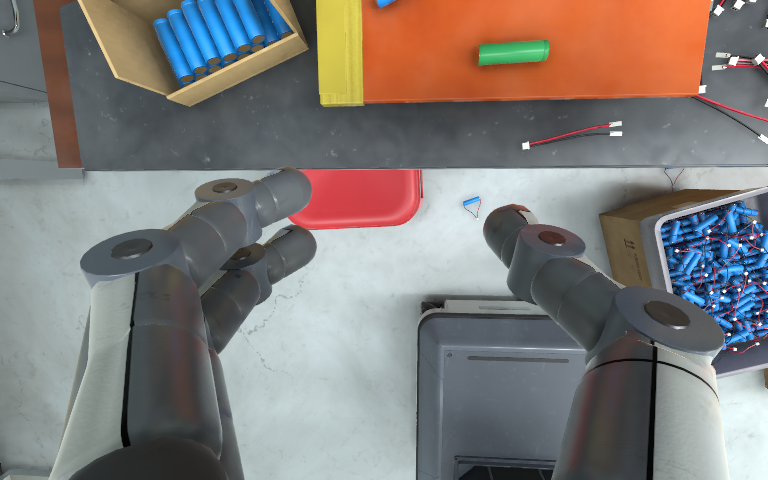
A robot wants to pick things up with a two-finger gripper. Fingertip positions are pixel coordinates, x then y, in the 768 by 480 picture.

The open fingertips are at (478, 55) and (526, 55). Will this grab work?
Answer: No

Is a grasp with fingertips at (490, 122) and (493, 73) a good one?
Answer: No

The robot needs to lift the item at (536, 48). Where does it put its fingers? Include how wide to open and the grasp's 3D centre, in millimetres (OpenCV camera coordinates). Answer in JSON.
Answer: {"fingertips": [[508, 80], [510, 30]], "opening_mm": 35, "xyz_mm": [95, -139, 264]}

